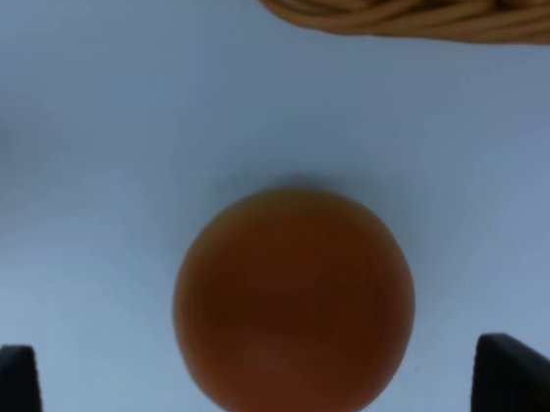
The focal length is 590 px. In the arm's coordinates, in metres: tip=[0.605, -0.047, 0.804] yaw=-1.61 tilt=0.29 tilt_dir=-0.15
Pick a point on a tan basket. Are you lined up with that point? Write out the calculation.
Tan basket: pixel (464, 11)
Spot straight below the gripper: (240, 288)
Gap right in the picture ≈ 0.057 m
Gap up in the picture ≈ 0.081 m
Picture right, in the arm's axes = (cos(yaw), sin(yaw)) = (cos(-1.61), sin(-1.61)) = (-0.039, -0.999)
Picture up, in the arm's axes = (-sin(yaw), cos(yaw)) = (0.999, -0.039)
Move = gap right * picture right + gap up * picture up = 0.057 * (-0.039, -0.999) + 0.081 * (0.999, -0.039) = (0.079, -0.060) m
New position = tip + move = (0.605, -0.047) + (0.079, -0.060) = (0.684, -0.107) m
Length of the move = sqrt(0.079^2 + (-0.060)^2) = 0.099 m
Lined up (within 0.02 m)? 0.099 >= 0.02, so no
